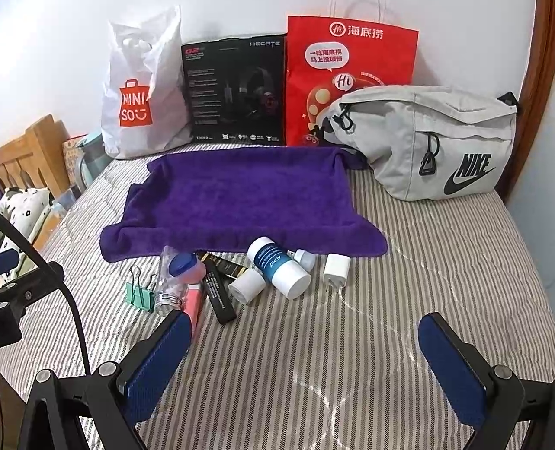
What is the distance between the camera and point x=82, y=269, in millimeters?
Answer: 335 mm.
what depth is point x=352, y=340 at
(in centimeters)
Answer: 24.8 cm.
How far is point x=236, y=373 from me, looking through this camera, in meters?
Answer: 0.230 m.
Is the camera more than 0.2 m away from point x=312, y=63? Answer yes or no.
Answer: Yes.
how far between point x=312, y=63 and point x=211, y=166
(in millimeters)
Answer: 261 mm.
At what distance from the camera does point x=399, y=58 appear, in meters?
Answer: 0.366 m.
